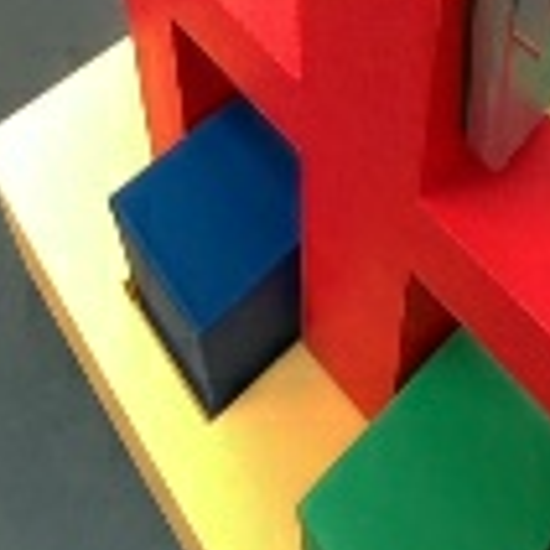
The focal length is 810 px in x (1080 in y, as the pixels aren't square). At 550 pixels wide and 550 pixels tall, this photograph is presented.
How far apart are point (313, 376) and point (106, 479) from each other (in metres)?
0.09

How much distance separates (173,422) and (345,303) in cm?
5.1

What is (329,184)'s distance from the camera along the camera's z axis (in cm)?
15.6

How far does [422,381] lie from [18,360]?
0.16 meters

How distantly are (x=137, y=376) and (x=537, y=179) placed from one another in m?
0.11

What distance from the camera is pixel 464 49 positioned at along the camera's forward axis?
11.8cm

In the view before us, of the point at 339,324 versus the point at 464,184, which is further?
the point at 339,324

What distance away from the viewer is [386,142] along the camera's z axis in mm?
133

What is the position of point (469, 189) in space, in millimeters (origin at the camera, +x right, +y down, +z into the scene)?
(33, -11, 133)

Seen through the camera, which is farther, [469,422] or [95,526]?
[95,526]

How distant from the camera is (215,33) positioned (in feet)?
0.55

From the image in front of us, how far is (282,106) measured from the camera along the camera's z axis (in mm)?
157

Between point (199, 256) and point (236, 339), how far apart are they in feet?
0.05

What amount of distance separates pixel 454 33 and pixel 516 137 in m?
0.02

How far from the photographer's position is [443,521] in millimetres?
150

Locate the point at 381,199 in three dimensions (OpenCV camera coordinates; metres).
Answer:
(0.019, -0.010, 0.143)

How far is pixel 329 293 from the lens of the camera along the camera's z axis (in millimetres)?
177

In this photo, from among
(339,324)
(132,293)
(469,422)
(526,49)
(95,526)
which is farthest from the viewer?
(95,526)

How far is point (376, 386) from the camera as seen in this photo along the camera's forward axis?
18.0cm

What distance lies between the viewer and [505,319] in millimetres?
128

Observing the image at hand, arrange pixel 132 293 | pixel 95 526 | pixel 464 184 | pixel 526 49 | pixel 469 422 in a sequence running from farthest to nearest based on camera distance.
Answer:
pixel 95 526, pixel 132 293, pixel 469 422, pixel 464 184, pixel 526 49

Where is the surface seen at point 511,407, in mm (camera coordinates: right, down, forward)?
(47, 20, 159)

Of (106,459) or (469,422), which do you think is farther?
(106,459)
